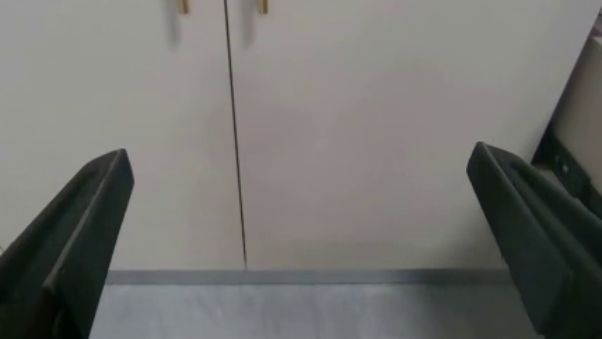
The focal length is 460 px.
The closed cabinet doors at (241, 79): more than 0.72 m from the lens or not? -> Nope.
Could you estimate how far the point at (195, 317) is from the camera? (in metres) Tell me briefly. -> About 0.841 m.
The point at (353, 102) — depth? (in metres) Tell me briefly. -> Approximately 0.580 m.
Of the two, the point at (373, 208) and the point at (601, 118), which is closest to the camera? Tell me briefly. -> Pretty sure it's the point at (601, 118).
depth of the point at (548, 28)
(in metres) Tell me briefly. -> 0.534 m from the camera.
